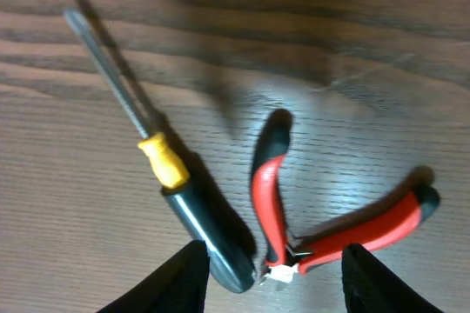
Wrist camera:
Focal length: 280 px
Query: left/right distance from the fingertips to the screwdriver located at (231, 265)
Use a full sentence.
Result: The off-center distance of the screwdriver located at (231, 265) from the gripper centerline is 2.2 cm left.
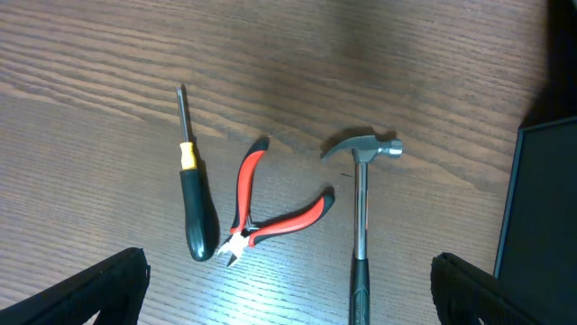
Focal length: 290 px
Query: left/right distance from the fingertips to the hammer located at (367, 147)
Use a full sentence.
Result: The off-center distance of the hammer located at (367, 147) from the gripper centerline is 6.4 cm right.
